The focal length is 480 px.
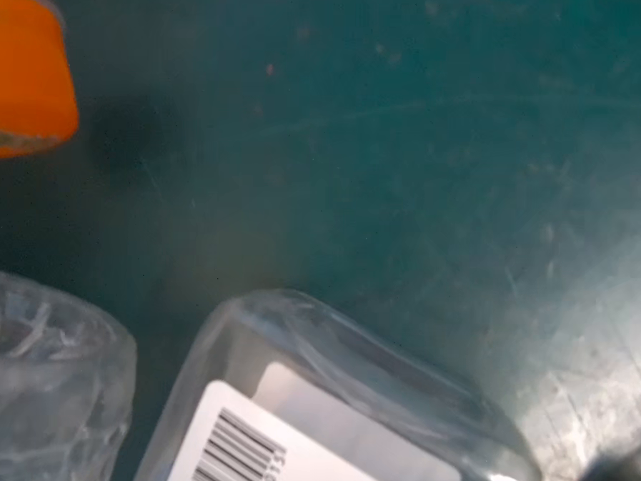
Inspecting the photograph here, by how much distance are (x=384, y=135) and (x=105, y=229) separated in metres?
0.071

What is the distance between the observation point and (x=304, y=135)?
0.115 metres

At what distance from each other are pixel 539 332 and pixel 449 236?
28 millimetres

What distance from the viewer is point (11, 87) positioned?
0.081 meters

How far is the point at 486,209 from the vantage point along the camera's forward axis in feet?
0.362

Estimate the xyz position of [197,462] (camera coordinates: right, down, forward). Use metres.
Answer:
(-0.021, 0.036, 0.077)

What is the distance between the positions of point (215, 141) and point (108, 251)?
3.7 centimetres

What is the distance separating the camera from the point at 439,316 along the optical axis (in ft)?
0.364

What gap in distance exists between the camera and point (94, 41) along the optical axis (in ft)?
0.398

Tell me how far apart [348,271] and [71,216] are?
0.070 meters

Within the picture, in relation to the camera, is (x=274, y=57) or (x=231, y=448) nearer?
(x=231, y=448)

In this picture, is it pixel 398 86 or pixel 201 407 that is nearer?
pixel 201 407

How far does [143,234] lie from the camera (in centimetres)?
11.9

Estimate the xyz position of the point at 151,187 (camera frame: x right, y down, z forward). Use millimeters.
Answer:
(-41, -11, 119)

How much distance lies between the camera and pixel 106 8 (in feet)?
0.397

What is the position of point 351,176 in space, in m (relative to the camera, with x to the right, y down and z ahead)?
(0.007, -0.012, 0.114)

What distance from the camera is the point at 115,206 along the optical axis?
0.120 metres

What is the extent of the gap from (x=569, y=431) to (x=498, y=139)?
0.063 meters

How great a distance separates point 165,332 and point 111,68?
60 mm

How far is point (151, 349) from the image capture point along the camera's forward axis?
118 mm
